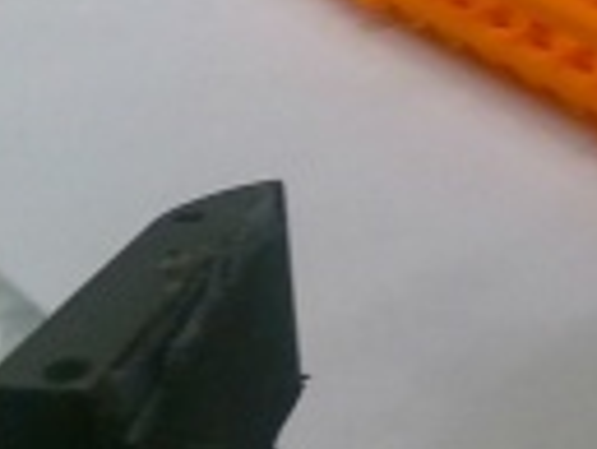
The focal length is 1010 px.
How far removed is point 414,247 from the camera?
13.02 inches

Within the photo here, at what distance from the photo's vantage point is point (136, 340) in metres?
0.074

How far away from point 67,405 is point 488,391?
225mm

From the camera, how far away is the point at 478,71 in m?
0.426

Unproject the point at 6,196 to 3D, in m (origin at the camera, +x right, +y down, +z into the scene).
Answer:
(-0.085, -0.009, 0.341)

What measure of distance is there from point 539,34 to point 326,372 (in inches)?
7.82

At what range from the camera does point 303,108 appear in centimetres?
39.4

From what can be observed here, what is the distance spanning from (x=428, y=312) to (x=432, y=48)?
169mm

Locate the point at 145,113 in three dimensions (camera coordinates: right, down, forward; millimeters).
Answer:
(-51, -40, 384)

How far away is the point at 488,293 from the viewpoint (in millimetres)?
314

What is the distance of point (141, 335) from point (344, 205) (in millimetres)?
275

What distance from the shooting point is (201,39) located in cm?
43.1

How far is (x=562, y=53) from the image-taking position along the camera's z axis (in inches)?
15.74

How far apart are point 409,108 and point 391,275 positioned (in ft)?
0.334

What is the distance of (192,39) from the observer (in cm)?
43.0

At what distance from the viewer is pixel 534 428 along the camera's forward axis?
270 mm

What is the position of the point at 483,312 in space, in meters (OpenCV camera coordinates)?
(0.057, 0.027, 0.306)
